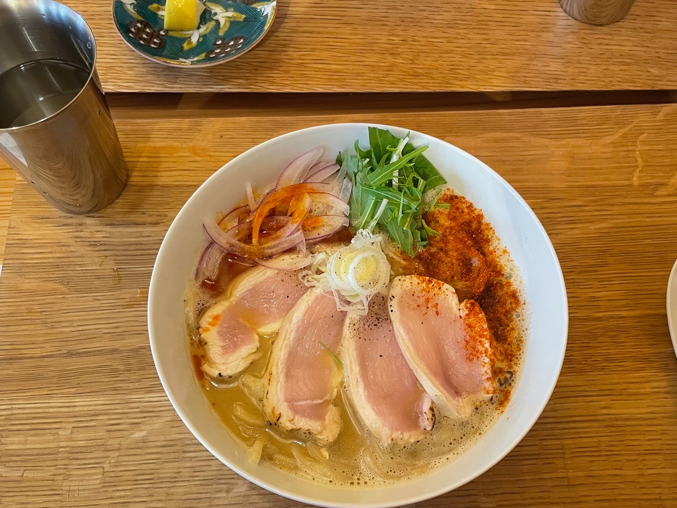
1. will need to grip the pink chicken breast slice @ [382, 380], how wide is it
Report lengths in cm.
Around 3.4 cm across.
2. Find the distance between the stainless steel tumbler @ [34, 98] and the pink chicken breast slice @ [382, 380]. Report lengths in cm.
23.2 cm
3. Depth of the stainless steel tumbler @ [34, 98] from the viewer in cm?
It's 33.2 cm away.
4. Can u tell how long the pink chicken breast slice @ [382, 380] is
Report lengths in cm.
Roughly 6.9 cm.
